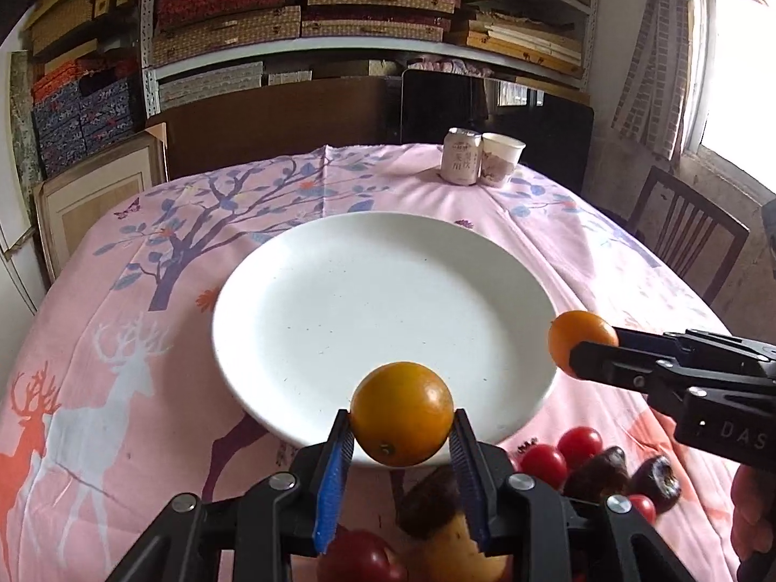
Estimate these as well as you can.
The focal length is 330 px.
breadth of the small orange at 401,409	4 centimeters
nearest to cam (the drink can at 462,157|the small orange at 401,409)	the small orange
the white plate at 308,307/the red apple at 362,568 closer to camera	the red apple
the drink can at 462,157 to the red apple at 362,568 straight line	54 centimeters
